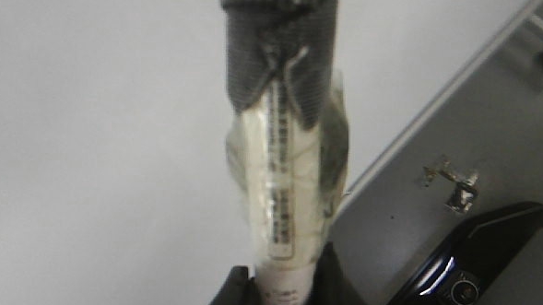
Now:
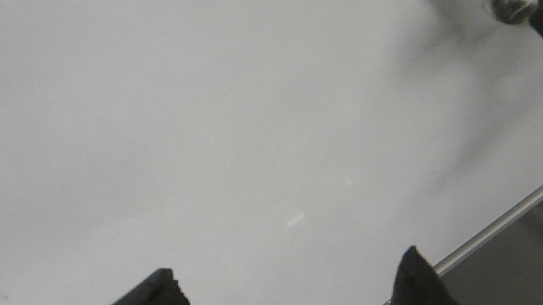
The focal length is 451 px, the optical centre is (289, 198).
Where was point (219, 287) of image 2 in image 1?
[151, 239]
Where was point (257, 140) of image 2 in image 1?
[140, 60]
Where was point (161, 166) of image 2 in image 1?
[16, 129]
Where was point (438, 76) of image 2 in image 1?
out of view
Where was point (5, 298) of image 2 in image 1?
out of view
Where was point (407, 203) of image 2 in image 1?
[349, 85]
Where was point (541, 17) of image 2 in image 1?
out of view
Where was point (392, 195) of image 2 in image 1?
hidden
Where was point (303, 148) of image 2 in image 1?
[207, 55]
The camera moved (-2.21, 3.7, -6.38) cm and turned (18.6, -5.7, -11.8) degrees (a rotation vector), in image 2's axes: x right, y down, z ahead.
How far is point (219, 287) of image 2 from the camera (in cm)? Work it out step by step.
In image 1: (151, 239)
Lens distortion: small
Without the rotation = (151, 239) rotated by (-18.6, 5.7, 11.8) degrees = (169, 365)
Disparity in y = 365 - 287 = 78 px
Pixels from centre = 365 - 198 = 167 px
Depth = (focal length · move down - pixels from centre · move ahead) / disparity = (451 · 3.7 - 167 · (-6.38)) / 78 = (1668.7 - (-1065.46)) / 78 = 2734.16 / 78 = 35.1 cm
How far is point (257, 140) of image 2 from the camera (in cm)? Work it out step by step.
In image 1: (140, 60)
Lens distortion: small
Without the rotation = (140, 60) rotated by (-18.6, 5.7, 11.8) degrees = (209, 190)
Disparity in y = 190 - 140 = 50 px
Pixels from centre = 190 - 198 = -8 px
Depth = (focal length · move down - pixels from centre · move ahead) / disparity = (451 · 3.7 - (-8) · (-6.38)) / 50 = (1668.7 - 51.04) / 50 = 1617.66 / 50 = 32.4 cm
